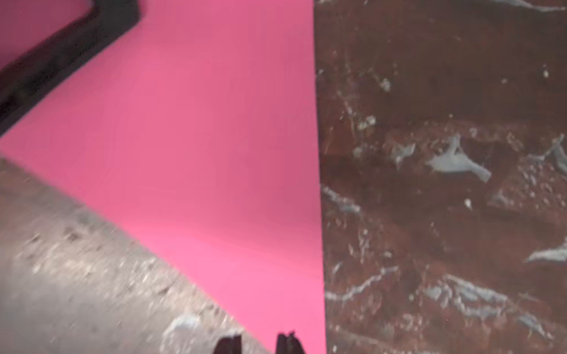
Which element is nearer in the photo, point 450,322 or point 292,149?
point 292,149

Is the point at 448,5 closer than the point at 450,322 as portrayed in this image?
Yes

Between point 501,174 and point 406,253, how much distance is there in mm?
48

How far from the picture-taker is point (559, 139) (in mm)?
159

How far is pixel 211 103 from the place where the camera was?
5.47 inches

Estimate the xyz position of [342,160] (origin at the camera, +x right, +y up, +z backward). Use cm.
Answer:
(2.2, 0.7, -15.0)

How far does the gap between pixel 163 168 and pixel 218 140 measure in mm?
23

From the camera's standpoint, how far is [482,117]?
6.05 inches

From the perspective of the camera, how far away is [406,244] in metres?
0.160

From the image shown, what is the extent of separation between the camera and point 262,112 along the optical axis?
0.142 meters

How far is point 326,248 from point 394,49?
0.252ft

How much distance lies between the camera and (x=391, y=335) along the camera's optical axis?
168mm

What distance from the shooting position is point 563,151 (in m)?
0.161

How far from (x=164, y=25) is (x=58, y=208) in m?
0.076

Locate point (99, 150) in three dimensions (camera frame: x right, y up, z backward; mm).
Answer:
(-69, 10, -138)

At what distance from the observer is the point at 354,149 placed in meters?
0.150

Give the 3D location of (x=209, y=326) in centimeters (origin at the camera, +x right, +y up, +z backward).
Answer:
(-3.1, -5.6, -15.7)

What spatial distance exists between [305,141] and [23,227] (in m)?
0.112

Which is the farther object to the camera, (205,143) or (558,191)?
(558,191)

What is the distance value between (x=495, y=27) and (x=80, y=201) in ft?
0.559

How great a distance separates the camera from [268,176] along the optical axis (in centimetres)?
14.8
